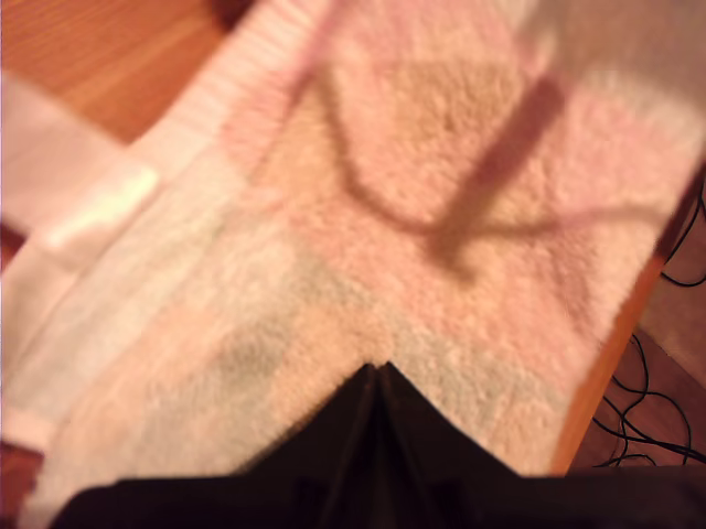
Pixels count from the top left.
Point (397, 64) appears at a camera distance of 16 cm.
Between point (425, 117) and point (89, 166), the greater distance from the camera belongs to point (425, 117).
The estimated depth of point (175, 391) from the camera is 12 cm.
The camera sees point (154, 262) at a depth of 12 cm.
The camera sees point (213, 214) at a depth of 13 cm.
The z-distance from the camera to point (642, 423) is 120 cm.
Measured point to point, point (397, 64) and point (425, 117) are 2 cm apart.
